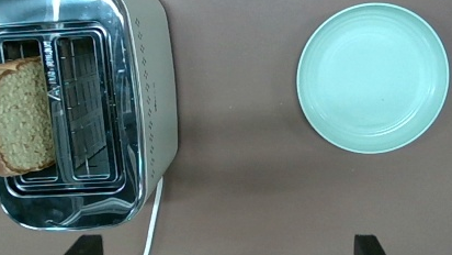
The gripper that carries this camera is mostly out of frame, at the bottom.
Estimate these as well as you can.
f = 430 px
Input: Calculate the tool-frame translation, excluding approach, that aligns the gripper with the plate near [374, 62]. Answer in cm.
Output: Move the gripper 16.7cm to the right and 5.4cm up.
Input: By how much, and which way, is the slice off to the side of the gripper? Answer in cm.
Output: Close to 21.2cm to the left.
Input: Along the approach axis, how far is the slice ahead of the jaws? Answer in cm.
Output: Something like 21.8cm.
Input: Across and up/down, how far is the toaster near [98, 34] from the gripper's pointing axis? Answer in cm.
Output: You'd move 13.7cm to the left and 8.6cm up.
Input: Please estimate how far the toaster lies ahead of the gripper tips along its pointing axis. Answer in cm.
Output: 23.7cm or so.
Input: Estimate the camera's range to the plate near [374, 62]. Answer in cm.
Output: 57.0cm from the camera.
